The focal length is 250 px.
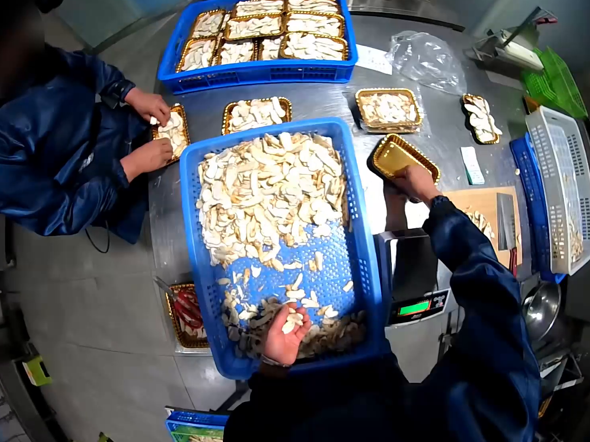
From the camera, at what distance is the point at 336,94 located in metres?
0.642

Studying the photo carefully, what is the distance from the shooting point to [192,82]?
621mm

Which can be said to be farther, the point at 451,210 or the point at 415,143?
the point at 415,143

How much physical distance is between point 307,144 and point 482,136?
59.2cm

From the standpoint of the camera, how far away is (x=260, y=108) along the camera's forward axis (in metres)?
0.621

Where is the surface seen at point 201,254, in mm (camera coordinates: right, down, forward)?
(-225, 81, 558)

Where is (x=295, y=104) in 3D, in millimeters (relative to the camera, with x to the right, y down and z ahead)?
(3, -338, 659)

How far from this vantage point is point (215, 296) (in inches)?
22.30

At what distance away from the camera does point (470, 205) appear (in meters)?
0.592

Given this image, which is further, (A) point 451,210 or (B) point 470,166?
(B) point 470,166

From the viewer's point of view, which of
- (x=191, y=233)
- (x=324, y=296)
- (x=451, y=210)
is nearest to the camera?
(x=451, y=210)

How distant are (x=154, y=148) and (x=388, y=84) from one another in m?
0.716

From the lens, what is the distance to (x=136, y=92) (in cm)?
52.3

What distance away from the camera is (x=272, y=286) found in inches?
23.77

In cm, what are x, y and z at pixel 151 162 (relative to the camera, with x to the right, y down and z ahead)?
(-35.2, -14.4, 51.6)

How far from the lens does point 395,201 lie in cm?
61.8

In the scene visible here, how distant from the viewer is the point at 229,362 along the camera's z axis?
0.529m

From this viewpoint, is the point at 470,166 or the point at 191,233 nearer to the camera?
the point at 191,233

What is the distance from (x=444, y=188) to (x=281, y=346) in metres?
0.616

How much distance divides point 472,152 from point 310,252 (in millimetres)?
618

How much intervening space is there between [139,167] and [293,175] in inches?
14.65

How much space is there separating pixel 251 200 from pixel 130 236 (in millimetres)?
471

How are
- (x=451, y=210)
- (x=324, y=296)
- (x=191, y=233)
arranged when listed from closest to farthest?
(x=451, y=210)
(x=191, y=233)
(x=324, y=296)
